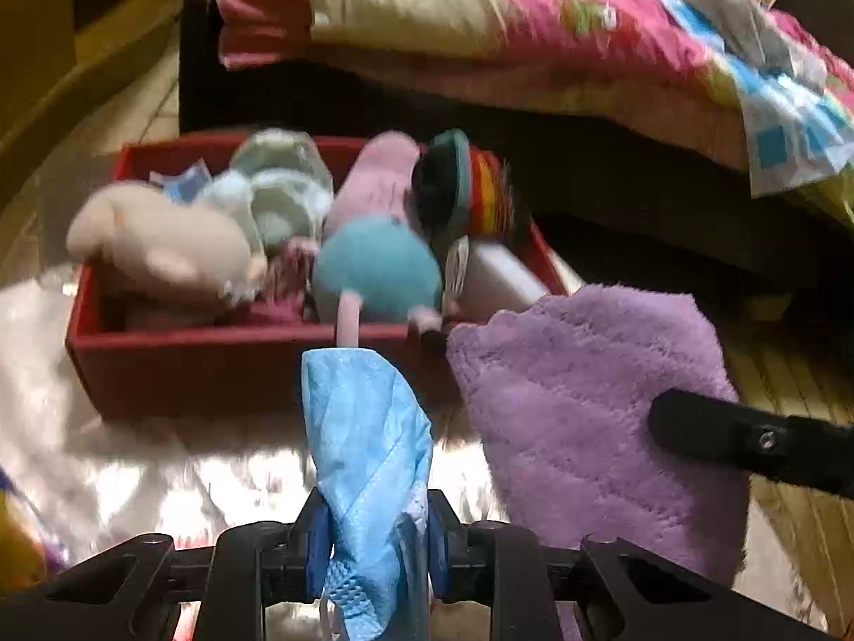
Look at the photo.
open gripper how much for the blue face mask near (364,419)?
2.8 cm.
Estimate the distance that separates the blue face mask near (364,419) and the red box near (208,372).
13.4 cm.
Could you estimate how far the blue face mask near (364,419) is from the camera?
15.4 cm.
